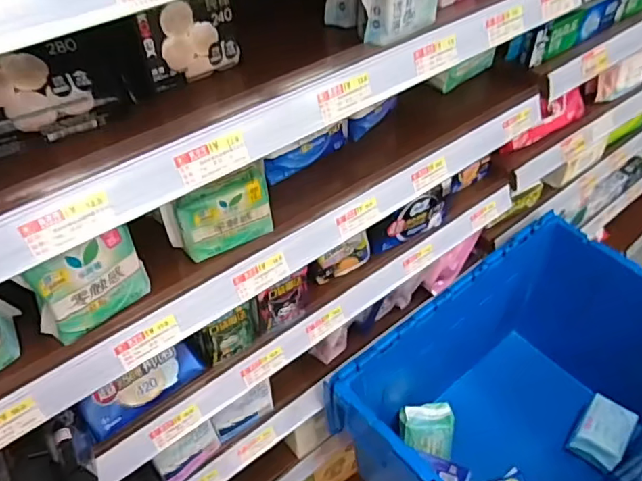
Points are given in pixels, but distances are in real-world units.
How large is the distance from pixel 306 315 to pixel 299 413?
239 millimetres

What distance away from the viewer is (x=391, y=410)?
40.07 inches

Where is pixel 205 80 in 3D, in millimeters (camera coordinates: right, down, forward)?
(-107, -148, 504)

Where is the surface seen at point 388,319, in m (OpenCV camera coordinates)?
(0.124, 0.147, 0.981)

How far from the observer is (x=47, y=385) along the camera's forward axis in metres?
0.490

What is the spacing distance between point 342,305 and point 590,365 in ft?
2.565

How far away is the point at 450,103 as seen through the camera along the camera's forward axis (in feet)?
2.725

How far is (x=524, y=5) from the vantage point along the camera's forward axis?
64.6cm

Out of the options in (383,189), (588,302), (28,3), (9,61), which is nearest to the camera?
(28,3)

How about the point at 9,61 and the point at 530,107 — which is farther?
the point at 530,107

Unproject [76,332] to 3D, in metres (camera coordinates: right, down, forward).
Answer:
(-0.230, 0.088, 0.503)

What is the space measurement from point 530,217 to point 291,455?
708 mm

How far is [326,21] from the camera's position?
1.903 ft

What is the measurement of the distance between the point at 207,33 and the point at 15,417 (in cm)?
38.2

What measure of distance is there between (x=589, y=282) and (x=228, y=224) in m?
0.874

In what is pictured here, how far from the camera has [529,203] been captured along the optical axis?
1096 mm

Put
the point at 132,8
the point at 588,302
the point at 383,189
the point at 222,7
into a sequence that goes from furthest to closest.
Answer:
the point at 588,302, the point at 383,189, the point at 222,7, the point at 132,8

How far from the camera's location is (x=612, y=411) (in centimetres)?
105.6

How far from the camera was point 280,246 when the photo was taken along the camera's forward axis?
23.63 inches

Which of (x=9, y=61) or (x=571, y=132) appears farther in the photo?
(x=571, y=132)

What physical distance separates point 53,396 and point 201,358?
20.6 cm

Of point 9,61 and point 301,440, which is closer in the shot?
point 9,61

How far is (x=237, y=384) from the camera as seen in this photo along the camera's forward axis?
69.8cm
